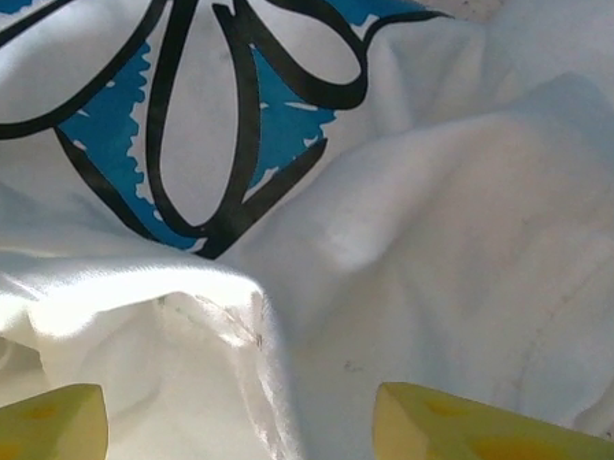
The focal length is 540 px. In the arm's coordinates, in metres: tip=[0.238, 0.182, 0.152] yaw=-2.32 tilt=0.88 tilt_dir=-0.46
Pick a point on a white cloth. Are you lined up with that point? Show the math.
White cloth: pixel (418, 247)
Going straight down, the gripper lands at: (347, 416)
Offset right in the image: about 0.033 m
Offset up in the image: about 0.059 m
Image right, in the arm's axes = (cos(yaw), sin(yaw)) = (cos(-2.32), sin(-2.32)) = (-0.681, -0.732)
Image up, in the arm's axes = (-sin(yaw), cos(yaw)) = (0.732, -0.681)
Move = offset right * image right + offset up * image up = 0.033 * (-0.681, -0.732) + 0.059 * (0.732, -0.681) = (0.021, -0.064) m
New position = tip + move = (0.238, 0.182) + (0.021, -0.064) = (0.259, 0.118) m
Distance to move = sqrt(0.021^2 + (-0.064)^2) = 0.067 m
Lined up (within 0.02 m)? 0.067 >= 0.02, so no
